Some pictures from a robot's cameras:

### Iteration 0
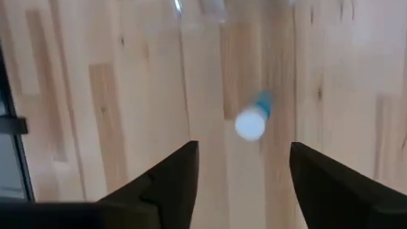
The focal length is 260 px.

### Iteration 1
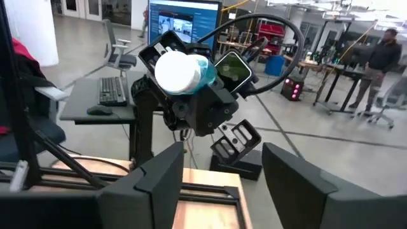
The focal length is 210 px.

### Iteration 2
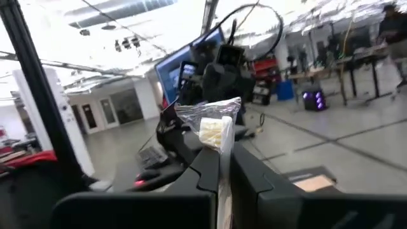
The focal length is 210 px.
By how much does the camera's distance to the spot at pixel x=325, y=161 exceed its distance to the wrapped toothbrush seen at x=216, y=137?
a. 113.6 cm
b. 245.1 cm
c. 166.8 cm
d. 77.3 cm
b. 245.1 cm
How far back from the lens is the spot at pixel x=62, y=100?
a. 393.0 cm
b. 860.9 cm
a. 393.0 cm
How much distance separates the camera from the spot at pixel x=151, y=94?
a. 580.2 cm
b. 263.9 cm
a. 580.2 cm
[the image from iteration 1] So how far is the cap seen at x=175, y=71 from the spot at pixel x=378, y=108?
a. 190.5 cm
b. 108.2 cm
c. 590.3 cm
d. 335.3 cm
c. 590.3 cm
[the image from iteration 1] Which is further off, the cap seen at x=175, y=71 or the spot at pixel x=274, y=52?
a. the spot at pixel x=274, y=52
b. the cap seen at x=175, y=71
a. the spot at pixel x=274, y=52
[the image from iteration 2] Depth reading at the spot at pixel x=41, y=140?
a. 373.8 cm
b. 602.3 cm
a. 373.8 cm
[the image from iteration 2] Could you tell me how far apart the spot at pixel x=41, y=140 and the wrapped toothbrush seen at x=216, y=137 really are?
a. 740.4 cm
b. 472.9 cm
b. 472.9 cm
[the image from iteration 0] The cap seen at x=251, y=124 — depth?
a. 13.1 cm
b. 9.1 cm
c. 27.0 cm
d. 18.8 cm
d. 18.8 cm
